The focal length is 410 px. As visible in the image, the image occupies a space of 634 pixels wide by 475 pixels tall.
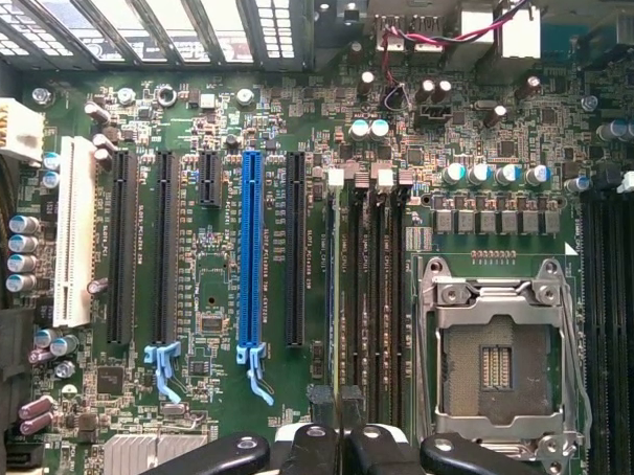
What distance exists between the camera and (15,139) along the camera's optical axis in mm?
183

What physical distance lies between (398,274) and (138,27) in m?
0.158

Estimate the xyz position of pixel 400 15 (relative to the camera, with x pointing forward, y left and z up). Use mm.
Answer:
(187, -38, 101)

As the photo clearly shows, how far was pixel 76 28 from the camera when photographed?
171 mm

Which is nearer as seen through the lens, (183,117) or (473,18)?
(473,18)

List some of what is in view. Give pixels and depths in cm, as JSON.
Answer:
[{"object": "empty processor socket", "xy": [495, 354], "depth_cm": 19.5}]

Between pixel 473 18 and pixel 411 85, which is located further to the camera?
pixel 411 85

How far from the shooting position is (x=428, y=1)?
17.9 centimetres

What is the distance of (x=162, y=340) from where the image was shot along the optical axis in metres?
0.189

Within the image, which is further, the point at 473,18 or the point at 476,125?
the point at 476,125

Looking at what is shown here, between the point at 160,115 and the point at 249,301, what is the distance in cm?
10.2

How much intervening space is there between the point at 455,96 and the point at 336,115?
6.1 centimetres

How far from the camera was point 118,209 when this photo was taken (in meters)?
0.193

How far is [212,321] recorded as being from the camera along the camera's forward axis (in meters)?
0.197

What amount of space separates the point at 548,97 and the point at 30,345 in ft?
0.911

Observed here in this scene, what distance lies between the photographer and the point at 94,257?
19.7 centimetres

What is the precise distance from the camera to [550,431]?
0.191m

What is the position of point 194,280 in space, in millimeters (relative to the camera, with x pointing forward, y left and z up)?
(198, 59, -21)
